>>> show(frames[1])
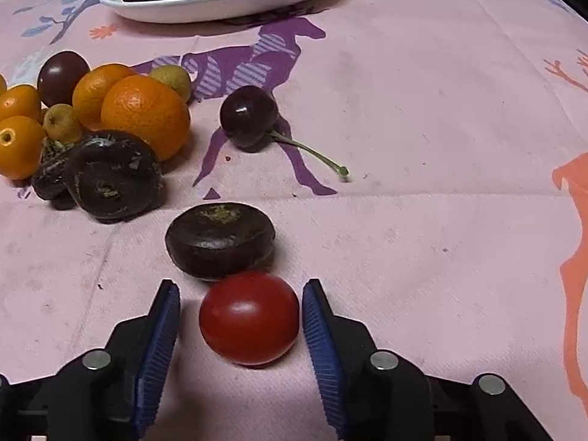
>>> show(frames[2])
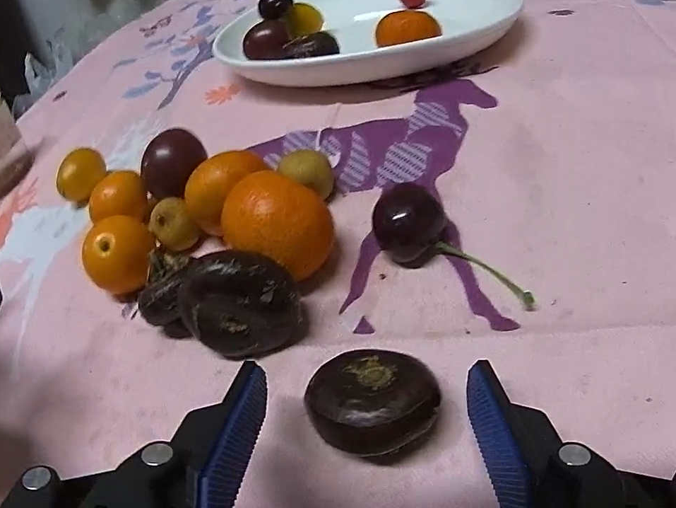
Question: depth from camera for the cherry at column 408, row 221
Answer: 15.9 cm

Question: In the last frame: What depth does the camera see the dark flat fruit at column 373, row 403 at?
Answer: 10.9 cm

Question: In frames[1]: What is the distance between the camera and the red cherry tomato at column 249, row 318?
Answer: 10.2 cm

